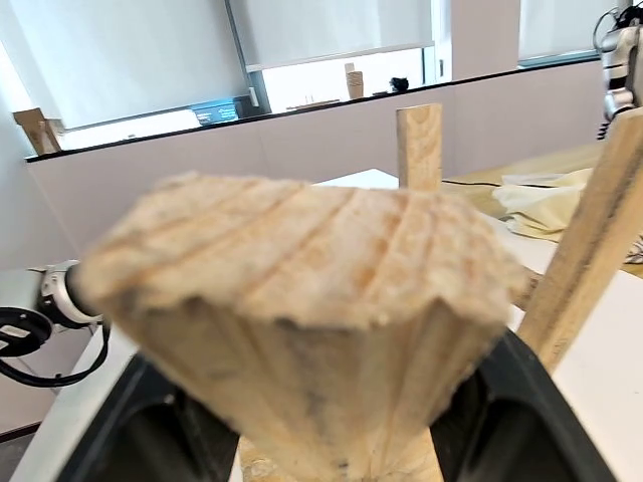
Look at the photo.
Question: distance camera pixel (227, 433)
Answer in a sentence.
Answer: The distance between the lens and pixel (227, 433) is 6.9 centimetres.

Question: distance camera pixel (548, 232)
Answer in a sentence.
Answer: The distance between the lens and pixel (548, 232) is 46.8 centimetres.

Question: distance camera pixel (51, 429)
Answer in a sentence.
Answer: The distance between the lens and pixel (51, 429) is 32.2 centimetres.

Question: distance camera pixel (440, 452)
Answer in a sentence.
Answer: The distance between the lens and pixel (440, 452) is 6.8 centimetres.

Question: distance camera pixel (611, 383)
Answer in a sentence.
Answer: The distance between the lens and pixel (611, 383) is 26.0 centimetres.

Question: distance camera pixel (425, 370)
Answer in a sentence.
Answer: The distance between the lens and pixel (425, 370) is 5.6 centimetres.

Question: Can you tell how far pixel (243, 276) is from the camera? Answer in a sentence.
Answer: The range from the camera to pixel (243, 276) is 4.8 centimetres.

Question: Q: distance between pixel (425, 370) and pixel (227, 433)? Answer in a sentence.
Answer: Between pixel (425, 370) and pixel (227, 433), the distance is 4.6 centimetres.

